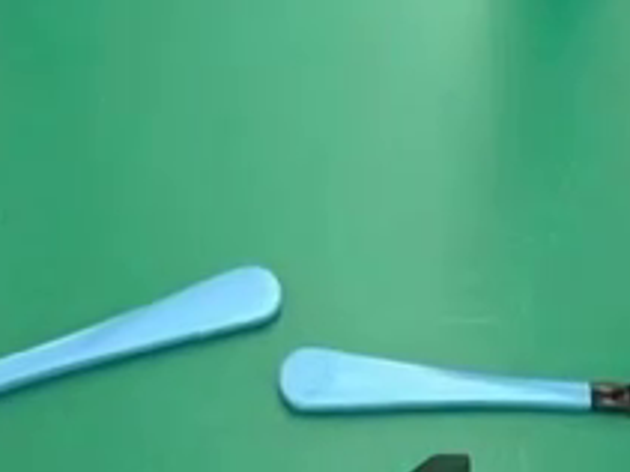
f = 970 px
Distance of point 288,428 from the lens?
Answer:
12.0 in.
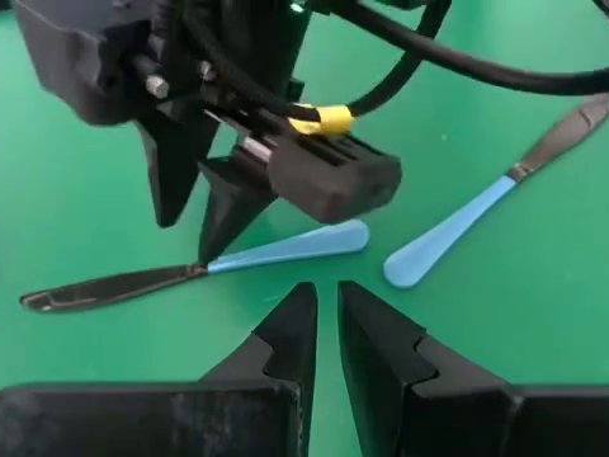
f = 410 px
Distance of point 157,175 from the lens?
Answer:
8.5 in.
